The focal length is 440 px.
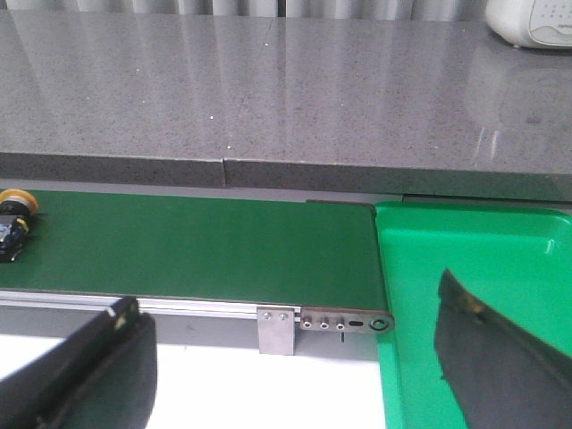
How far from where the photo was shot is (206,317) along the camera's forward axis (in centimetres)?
39.7

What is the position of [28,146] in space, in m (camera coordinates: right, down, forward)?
(-0.317, -0.072, 0.552)

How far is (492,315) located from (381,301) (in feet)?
1.001

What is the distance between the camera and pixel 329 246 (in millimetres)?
445

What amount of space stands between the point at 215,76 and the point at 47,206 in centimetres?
35.8

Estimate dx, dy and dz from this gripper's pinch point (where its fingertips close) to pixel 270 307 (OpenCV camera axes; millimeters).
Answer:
(-14, 59, 271)

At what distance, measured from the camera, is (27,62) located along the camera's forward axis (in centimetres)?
78.3

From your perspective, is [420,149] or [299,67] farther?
[299,67]

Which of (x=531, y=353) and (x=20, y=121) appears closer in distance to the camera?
(x=531, y=353)

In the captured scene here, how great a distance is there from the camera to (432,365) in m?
0.418

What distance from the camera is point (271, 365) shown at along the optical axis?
1.374ft

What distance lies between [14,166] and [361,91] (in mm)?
494

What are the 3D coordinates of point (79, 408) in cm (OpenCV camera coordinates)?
(-3.7, 3.7, 8.0)

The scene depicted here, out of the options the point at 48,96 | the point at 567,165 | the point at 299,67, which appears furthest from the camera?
the point at 299,67

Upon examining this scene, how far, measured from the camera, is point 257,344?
43.6 centimetres

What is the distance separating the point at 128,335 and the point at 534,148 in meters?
0.575

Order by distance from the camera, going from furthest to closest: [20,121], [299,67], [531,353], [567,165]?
[299,67] → [20,121] → [567,165] → [531,353]

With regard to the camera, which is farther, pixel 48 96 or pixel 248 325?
pixel 48 96

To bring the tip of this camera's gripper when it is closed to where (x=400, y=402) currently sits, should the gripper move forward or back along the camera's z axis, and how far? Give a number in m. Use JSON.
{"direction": "forward", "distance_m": 0.251}

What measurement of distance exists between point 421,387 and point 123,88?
0.588m

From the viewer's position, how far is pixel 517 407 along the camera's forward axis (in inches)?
3.08

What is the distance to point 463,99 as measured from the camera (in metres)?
0.667

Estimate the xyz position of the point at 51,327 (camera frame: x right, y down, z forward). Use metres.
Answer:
(-0.238, 0.126, 0.455)

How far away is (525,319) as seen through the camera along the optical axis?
46.2 centimetres

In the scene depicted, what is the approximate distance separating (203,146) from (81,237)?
7.09 inches

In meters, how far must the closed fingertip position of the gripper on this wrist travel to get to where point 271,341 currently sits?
0.313

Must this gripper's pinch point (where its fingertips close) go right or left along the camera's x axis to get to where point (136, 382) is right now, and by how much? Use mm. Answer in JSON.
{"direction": "left", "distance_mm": 38}
